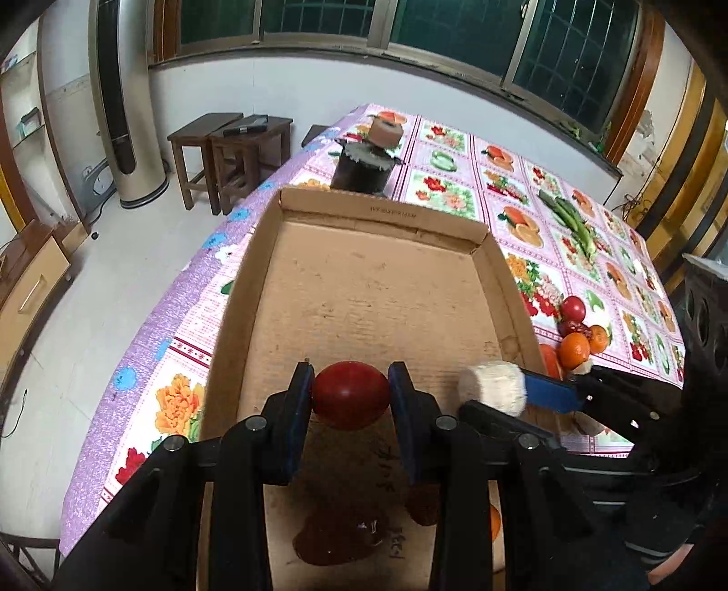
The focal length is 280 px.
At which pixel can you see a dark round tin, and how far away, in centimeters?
(361,168), 25.4 centimeters

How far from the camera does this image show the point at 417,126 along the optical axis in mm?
496

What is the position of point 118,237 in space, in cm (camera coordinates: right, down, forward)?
(-132.2, -34.5, 116.5)

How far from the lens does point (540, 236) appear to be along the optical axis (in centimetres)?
33.4

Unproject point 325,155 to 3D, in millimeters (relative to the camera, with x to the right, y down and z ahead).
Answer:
(-33, -187, 334)

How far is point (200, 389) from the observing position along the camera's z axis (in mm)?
150

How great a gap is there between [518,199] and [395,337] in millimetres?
377

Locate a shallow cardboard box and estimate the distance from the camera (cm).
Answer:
[377, 296], 21.4 cm

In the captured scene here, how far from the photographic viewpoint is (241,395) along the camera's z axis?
0.153 meters

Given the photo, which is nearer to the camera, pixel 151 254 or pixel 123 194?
pixel 151 254

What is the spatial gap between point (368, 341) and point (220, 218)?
56.16 inches

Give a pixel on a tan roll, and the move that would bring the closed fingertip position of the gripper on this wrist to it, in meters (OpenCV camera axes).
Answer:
(384, 132), offset (0.033, -0.195, 0.105)

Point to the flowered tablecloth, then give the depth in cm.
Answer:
[455,182], 37.5 cm

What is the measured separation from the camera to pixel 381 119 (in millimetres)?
239

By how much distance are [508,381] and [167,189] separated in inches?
78.12

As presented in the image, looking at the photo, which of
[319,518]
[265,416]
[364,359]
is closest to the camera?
[265,416]

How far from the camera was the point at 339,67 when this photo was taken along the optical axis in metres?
0.961

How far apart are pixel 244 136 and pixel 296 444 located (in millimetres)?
1279

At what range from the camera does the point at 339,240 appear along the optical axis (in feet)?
0.801

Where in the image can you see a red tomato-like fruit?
(350, 394)

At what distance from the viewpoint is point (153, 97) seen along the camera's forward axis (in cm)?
111.2

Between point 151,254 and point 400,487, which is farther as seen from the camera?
point 151,254
